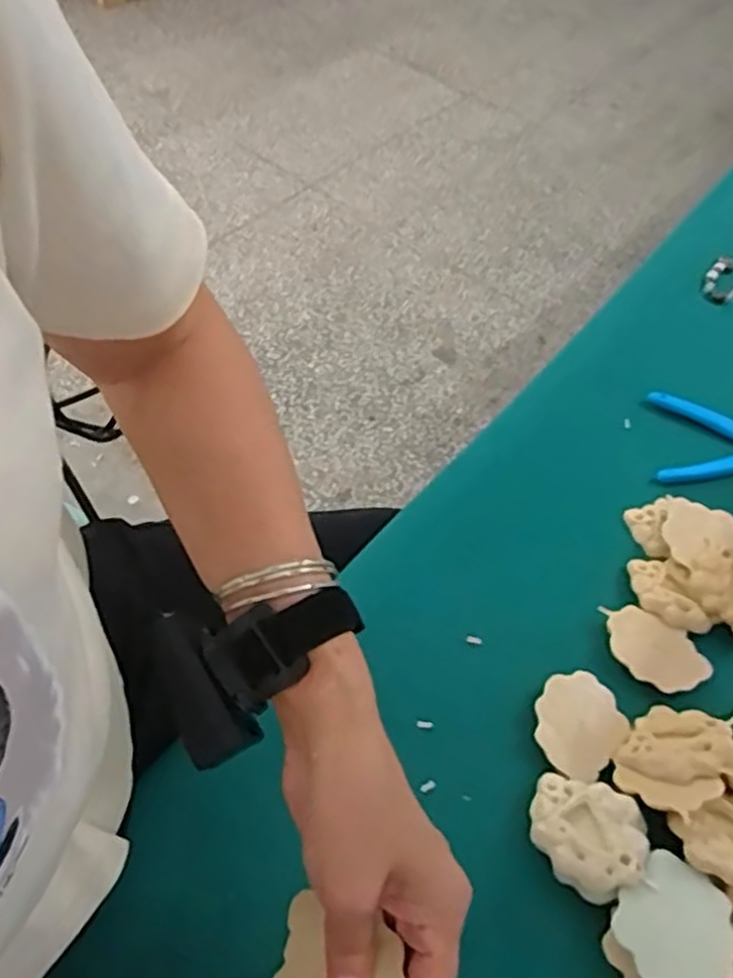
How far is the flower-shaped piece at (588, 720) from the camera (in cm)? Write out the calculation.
Edges: (602, 683), (549, 763)
Real size ≈ 5.9 cm
Apparent size = √((602 − 549)² + (763 − 683)²) = 96 px
Focal length ≈ 740 px
Distance from the camera = focal length × real size / apparent size = 740 × 5.9 / 96 = 45.5 cm
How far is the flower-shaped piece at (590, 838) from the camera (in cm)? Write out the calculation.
Edges: (594, 782), (594, 904)
Real size ≈ 6.9 cm
Apparent size = 904 − 782 = 122 px
Distance from the camera = focal length × real size / apparent size = 740 × 6.9 / 122 = 41.9 cm
